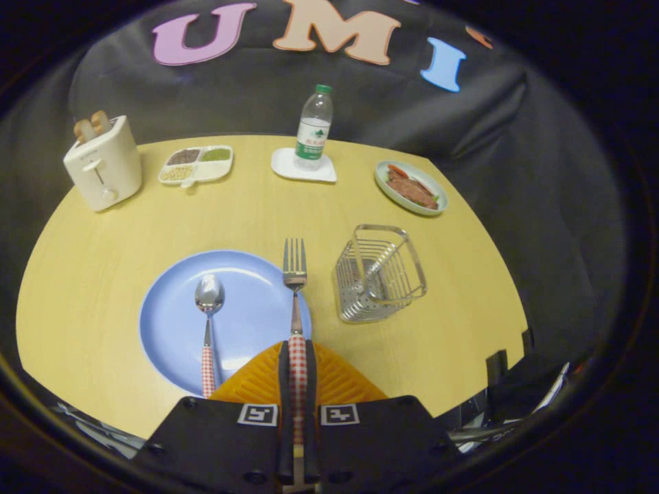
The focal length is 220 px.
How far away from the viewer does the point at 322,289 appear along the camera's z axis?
1.017ft

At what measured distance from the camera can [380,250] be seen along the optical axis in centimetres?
30.9

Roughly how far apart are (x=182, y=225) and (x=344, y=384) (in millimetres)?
356

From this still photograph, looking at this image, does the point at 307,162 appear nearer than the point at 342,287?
No

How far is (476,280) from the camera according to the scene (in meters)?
0.384

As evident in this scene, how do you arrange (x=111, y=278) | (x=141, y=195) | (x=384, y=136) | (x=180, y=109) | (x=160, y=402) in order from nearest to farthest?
(x=160, y=402), (x=111, y=278), (x=141, y=195), (x=180, y=109), (x=384, y=136)

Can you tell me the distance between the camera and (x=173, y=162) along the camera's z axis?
1.236ft

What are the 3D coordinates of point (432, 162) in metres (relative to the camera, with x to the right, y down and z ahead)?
(0.433, -0.394, 0.796)

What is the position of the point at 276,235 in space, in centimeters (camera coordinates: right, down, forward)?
(-8.2, -2.1, 34.8)

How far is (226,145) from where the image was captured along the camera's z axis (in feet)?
1.508

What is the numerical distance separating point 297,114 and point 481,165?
0.846 m

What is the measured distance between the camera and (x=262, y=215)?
14.48 inches

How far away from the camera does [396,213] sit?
46.4 cm

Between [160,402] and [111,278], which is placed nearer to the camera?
[160,402]

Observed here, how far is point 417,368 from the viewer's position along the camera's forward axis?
0.836 ft

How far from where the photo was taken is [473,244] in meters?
0.458

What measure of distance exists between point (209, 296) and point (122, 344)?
160 millimetres

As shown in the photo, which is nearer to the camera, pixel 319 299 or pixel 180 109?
pixel 319 299

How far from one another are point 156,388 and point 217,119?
756 mm

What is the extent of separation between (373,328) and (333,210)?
249 millimetres

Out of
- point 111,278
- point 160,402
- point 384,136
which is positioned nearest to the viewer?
point 160,402

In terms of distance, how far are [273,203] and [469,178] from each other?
96.7 cm

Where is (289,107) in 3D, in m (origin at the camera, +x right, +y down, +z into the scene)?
(-0.102, -0.480, 0.540)
